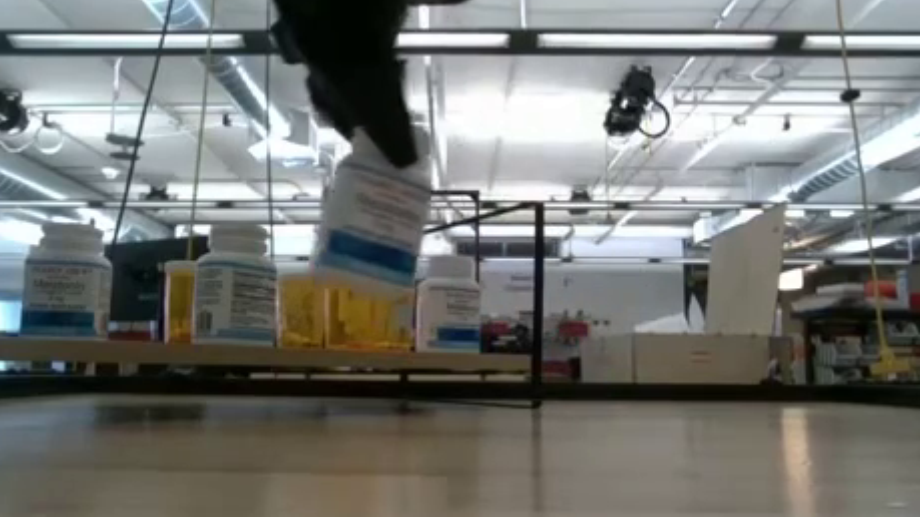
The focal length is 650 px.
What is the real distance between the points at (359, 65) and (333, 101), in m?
0.064
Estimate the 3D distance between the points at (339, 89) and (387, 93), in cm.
2.2
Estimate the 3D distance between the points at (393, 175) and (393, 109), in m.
0.055
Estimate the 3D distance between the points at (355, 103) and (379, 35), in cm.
3.3
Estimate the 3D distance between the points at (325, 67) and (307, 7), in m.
0.035
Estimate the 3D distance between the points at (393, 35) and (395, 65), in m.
0.013
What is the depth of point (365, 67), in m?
0.303
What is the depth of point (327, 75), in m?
0.297
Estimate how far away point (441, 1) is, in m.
0.384
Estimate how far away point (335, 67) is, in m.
0.297
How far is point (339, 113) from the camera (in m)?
0.362
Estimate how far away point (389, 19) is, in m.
0.298
